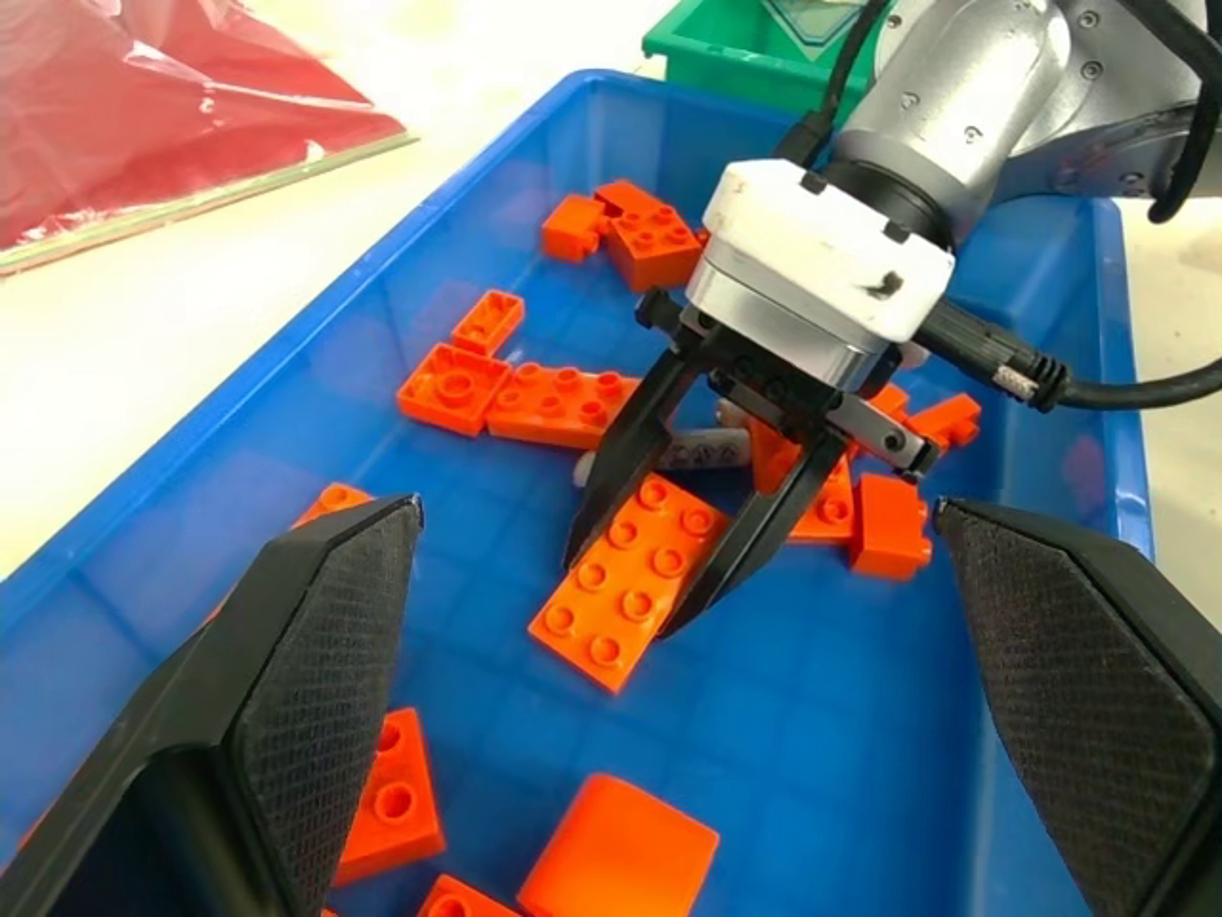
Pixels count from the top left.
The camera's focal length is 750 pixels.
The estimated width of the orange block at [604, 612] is 2.9cm.
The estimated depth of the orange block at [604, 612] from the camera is 20.6cm.
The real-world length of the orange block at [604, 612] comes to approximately 6.0cm.
